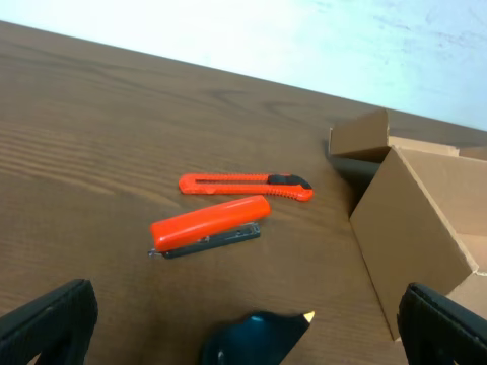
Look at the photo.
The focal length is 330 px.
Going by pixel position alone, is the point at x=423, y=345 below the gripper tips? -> yes
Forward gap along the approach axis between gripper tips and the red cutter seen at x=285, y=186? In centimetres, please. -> ~25.3 centimetres
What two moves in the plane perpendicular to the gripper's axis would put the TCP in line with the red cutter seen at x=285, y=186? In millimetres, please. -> 43 millimetres right / 90 millimetres down
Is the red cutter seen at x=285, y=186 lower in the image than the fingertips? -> no
